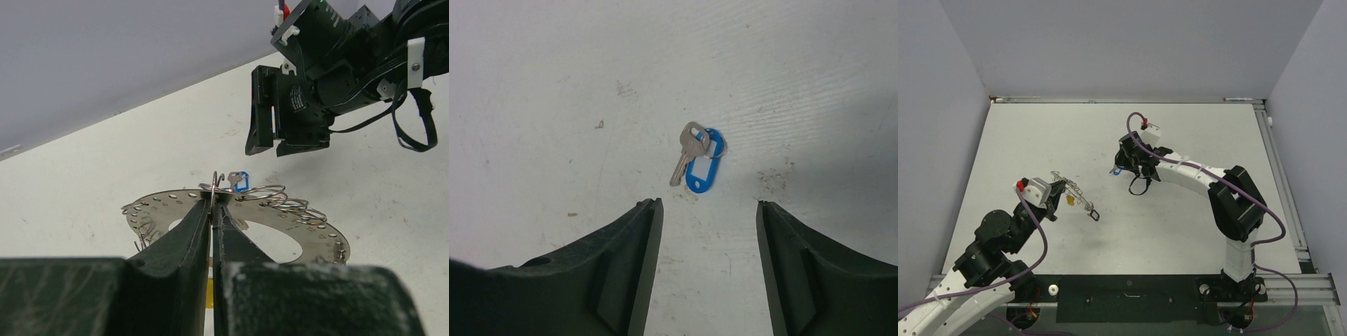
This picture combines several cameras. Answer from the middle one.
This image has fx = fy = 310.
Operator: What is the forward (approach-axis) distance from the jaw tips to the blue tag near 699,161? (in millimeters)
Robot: Around 66mm to go.
